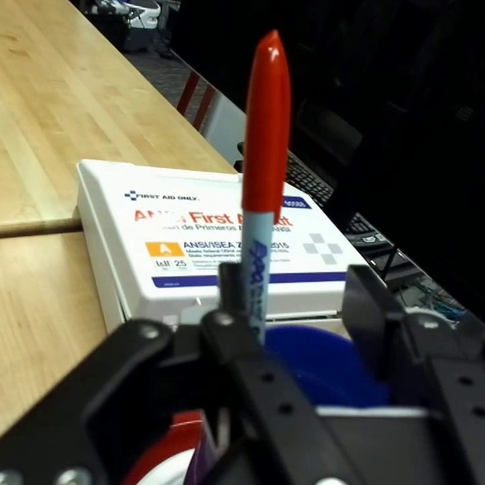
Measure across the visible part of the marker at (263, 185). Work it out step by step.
True span ≈ 1.3 cm
Opposite edges: (242, 183), (283, 187)
Span in pixels = √((283 - 242)² + (187 - 183)²) = 41 px
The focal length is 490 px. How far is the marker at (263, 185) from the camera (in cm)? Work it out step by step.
Distance from the camera = focal length × true span / span in pixels = 490 × 1.3 / 41 = 15.5 cm
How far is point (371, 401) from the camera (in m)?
0.21
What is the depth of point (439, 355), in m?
0.11
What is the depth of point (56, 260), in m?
0.41
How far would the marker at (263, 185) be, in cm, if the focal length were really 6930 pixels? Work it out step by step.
Distance from the camera = focal length × true span / span in pixels = 6930 × 1.3 / 41 = 219.7 cm
